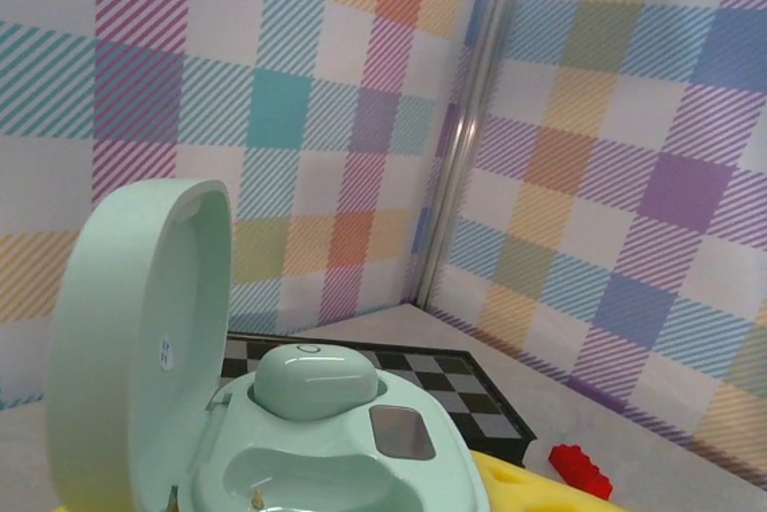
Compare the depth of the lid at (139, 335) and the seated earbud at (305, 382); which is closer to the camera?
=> lid
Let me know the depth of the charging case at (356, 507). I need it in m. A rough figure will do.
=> 0.07
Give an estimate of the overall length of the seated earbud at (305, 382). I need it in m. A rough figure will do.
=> 0.02
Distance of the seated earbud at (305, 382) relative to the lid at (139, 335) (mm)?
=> 35
